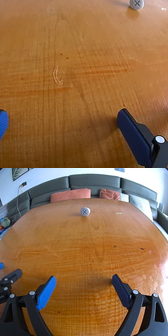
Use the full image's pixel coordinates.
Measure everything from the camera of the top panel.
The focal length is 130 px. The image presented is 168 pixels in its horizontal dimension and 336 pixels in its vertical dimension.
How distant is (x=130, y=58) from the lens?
0.165m

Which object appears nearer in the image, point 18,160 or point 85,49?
point 18,160

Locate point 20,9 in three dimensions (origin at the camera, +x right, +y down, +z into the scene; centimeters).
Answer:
(-11.4, -13.9, 20.2)

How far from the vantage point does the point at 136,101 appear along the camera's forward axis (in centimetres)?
13.4

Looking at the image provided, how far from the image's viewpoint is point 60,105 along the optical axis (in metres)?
0.121

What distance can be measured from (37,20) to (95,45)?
0.331ft

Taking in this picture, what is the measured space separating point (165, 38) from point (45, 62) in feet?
0.717

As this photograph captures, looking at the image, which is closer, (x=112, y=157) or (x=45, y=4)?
(x=112, y=157)

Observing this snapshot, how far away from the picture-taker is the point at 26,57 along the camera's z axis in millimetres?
144

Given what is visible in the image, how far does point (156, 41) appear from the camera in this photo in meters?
0.198

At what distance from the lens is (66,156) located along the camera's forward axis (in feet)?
0.323

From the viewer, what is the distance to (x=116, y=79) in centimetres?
14.5

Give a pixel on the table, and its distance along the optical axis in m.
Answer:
[54,42], 0.162 m

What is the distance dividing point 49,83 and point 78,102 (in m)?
0.035

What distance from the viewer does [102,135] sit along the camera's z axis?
0.112 metres

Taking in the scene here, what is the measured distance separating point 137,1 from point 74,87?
0.769ft

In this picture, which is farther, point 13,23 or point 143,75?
point 13,23

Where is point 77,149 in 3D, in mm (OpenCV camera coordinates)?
(-3, 55, 103)

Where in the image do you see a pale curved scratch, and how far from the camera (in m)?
[58,75], 0.138 m
